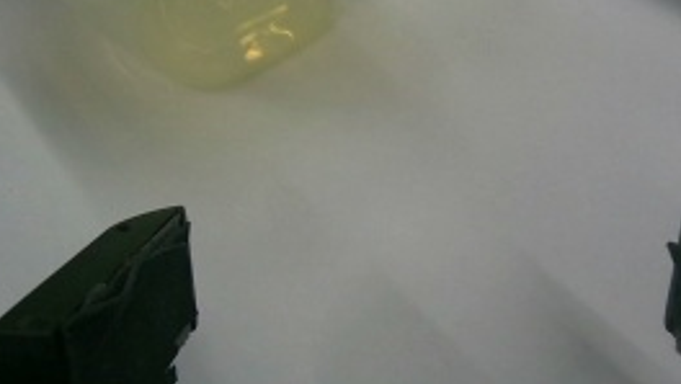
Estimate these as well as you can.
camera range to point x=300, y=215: 14.7cm
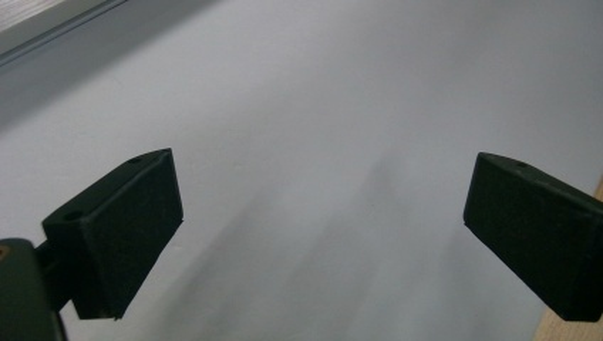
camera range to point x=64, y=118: 14.8cm
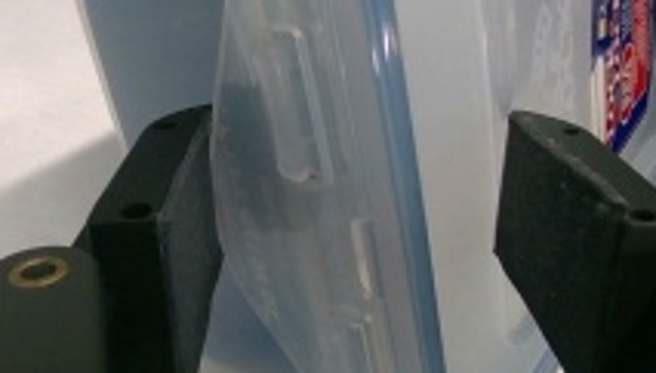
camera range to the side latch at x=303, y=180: 10.6cm
